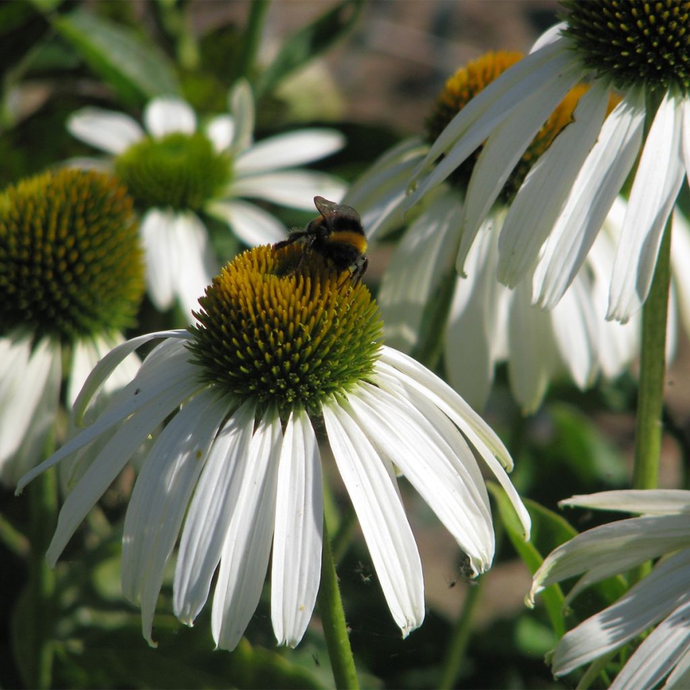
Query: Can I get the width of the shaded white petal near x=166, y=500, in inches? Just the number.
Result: 0.3
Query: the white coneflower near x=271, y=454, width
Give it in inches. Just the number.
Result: 2.9
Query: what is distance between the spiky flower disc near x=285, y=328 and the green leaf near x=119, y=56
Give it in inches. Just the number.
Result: 8.1
